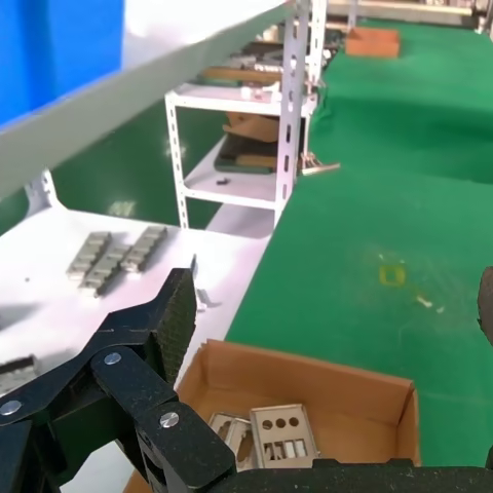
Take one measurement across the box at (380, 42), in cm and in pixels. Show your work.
Real size: about 19.1 cm
Edges: (346, 41), (399, 43)
Size in pixels = sqrt((399 - 346)^2 + (43 - 41)^2) = 53 px
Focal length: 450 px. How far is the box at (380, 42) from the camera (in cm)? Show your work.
Distance = focal length * real size / size in pixels = 450 * 19.1 / 53 = 162.2 cm
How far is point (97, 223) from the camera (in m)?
0.806
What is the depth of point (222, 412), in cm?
37.8
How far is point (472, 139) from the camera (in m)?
1.232
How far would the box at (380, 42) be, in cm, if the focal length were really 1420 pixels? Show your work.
Distance = focal length * real size / size in pixels = 1420 * 19.1 / 53 = 511.7 cm
